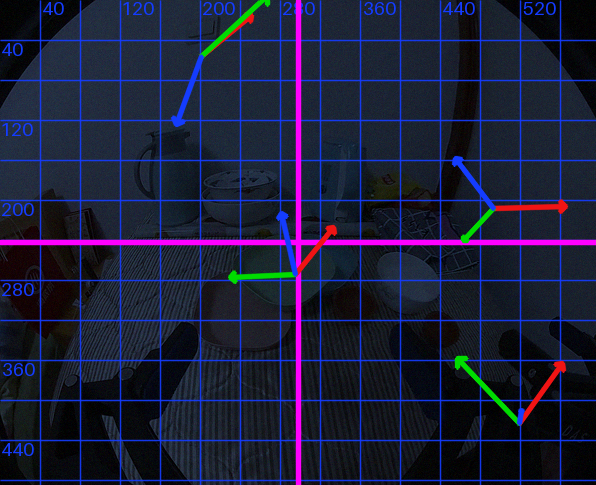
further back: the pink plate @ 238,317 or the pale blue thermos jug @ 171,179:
the pale blue thermos jug
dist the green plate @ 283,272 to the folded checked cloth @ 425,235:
36.3cm
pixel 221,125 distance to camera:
51.4cm
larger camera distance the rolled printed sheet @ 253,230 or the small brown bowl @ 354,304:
the rolled printed sheet
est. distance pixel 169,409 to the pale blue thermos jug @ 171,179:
46.6cm
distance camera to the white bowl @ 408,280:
39.3cm
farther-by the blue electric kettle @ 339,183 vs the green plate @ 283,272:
12.1cm
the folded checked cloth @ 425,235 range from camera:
48.9cm
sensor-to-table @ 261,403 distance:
23.9cm
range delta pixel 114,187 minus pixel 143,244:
9.0cm
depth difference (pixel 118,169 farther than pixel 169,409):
30.7cm
